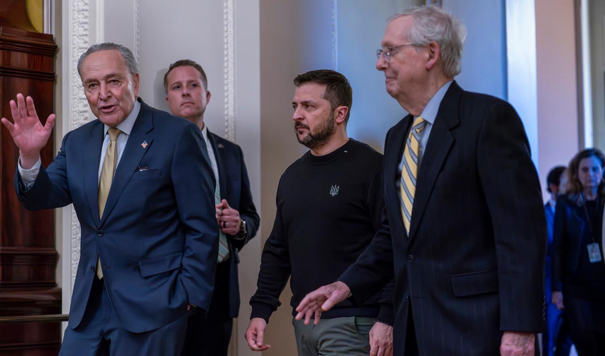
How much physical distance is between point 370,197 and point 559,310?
3.70m

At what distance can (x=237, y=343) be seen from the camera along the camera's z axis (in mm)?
4219

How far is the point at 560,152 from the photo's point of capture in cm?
744

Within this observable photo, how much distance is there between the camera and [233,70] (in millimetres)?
4320

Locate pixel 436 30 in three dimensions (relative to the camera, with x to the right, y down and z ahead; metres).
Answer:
(0.41, -0.45, 2.27)

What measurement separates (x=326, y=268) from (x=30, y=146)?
3.87 feet

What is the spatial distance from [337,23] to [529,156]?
10.5ft

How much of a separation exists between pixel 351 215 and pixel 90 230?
99 cm

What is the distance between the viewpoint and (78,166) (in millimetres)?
2797

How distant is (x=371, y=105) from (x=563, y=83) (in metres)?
3.24

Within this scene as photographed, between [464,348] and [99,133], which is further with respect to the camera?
[99,133]

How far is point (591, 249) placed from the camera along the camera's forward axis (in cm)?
547

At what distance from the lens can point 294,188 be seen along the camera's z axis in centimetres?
308

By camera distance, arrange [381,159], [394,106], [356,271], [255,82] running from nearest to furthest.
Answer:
[356,271], [381,159], [255,82], [394,106]

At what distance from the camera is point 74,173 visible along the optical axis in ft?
9.15

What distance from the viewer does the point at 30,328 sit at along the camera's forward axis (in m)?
3.99

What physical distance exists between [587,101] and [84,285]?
657cm

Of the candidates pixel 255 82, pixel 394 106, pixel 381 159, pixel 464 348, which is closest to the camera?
pixel 464 348

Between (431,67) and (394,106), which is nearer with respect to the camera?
(431,67)

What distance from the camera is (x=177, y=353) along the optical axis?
2.66 meters

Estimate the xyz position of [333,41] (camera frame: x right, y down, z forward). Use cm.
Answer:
(21, -90, 486)

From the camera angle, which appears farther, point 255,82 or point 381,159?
point 255,82

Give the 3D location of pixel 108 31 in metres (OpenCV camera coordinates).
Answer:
(-1.01, -0.76, 3.86)
